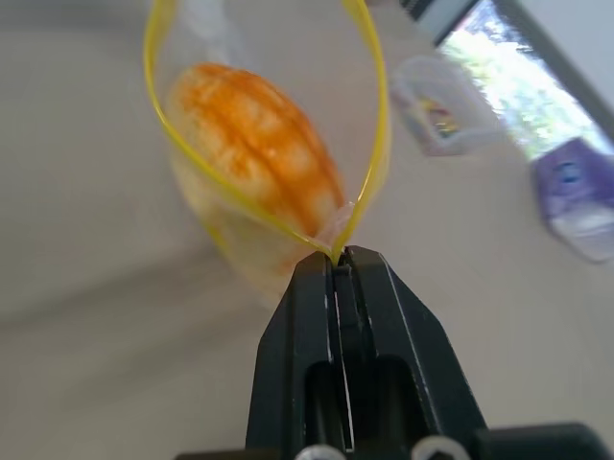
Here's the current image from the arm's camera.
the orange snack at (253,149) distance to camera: 116 millimeters
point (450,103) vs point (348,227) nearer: point (348,227)
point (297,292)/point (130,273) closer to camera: point (297,292)
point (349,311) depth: 74 millimeters
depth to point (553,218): 392 millimeters
